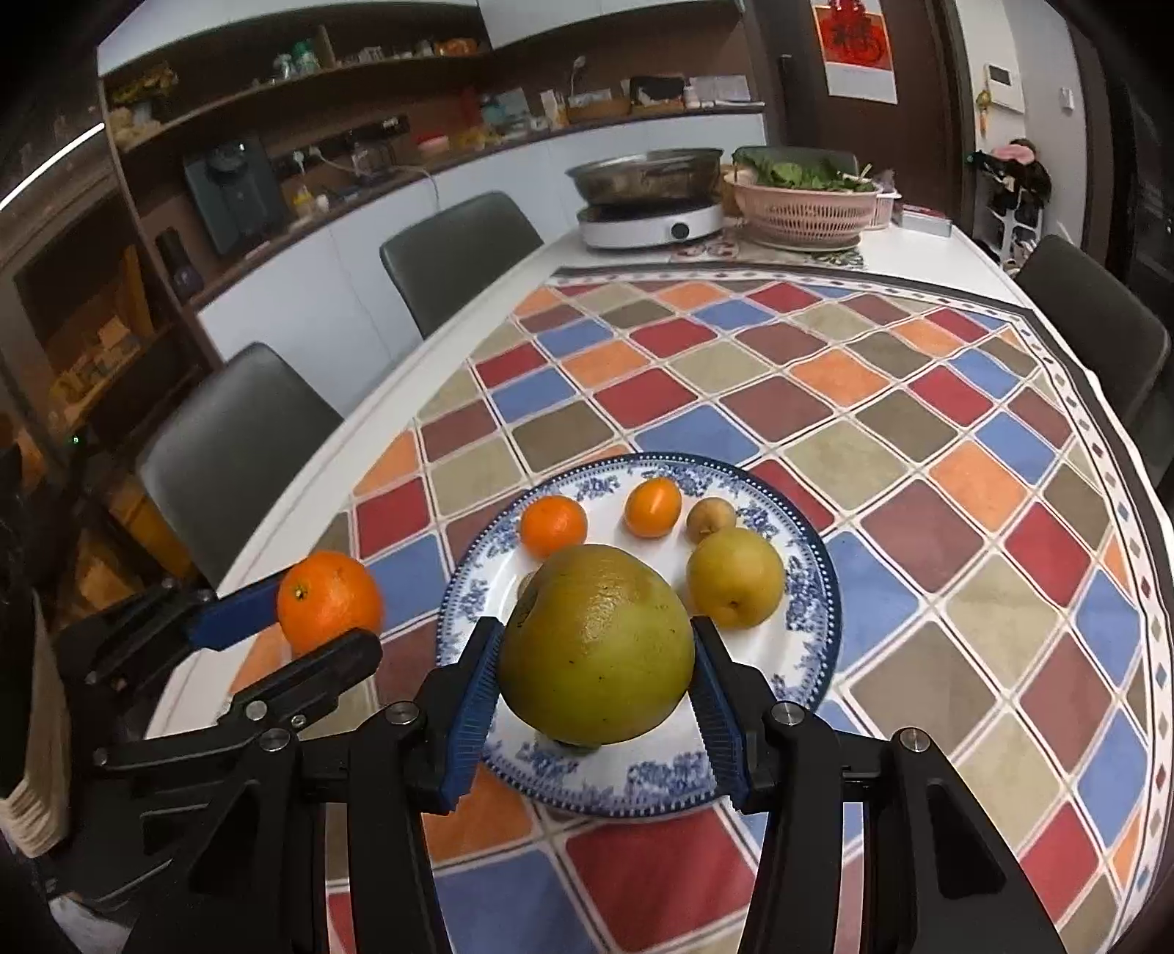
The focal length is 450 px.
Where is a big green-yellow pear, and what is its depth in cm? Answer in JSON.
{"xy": [596, 642], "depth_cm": 9.1}
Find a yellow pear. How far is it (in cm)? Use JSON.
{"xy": [734, 576], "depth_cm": 19.2}
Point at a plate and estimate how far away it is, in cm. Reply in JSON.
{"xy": [811, 580], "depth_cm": 21.1}
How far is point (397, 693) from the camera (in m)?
0.233
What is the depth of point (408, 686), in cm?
23.5
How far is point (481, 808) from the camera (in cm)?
18.1
